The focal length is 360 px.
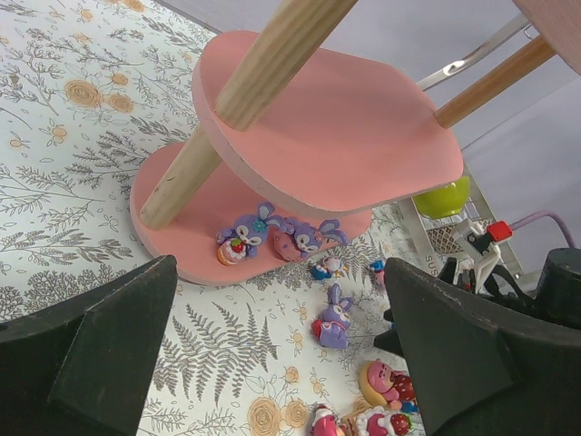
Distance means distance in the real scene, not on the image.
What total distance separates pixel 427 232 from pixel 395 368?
25.7 cm

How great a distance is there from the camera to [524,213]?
0.826 m

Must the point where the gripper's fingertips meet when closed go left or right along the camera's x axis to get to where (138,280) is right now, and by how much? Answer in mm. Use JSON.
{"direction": "left", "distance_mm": 44}

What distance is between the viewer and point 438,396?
0.098 metres

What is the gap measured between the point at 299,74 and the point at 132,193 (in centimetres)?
20.0

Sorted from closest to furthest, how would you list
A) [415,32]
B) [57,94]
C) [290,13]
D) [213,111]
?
[290,13]
[213,111]
[57,94]
[415,32]

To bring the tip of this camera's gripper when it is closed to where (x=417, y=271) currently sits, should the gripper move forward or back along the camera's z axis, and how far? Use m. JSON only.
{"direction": "back", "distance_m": 0.028}

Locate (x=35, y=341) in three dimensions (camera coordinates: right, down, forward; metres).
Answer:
(-0.046, 0.022, 0.065)

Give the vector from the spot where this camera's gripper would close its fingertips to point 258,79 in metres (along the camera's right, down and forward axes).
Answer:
(-0.013, -0.101, 0.058)

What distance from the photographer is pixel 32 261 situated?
0.304 meters

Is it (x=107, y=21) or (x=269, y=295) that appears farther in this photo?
(x=107, y=21)

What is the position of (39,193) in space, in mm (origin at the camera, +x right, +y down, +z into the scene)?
(-230, -26, 332)

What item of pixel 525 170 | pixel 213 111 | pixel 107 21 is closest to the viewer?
pixel 213 111

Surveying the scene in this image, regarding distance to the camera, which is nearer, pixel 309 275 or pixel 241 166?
pixel 241 166

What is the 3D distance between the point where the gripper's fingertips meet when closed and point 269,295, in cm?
29.4

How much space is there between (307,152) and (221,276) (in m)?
0.171

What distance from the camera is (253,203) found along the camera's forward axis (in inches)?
17.53

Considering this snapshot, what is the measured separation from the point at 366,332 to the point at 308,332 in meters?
0.106

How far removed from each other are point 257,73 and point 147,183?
21.4 cm

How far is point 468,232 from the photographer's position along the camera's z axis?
378mm

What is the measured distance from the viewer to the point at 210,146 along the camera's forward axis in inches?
10.03

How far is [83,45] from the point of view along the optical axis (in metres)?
0.436

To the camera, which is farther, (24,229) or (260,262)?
(260,262)

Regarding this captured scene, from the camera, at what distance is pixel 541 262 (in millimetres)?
775

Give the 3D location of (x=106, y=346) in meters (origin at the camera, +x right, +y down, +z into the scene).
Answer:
(-0.046, 0.033, 0.092)

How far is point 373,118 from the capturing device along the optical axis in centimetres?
36.8

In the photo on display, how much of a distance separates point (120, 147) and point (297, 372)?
12.91 inches
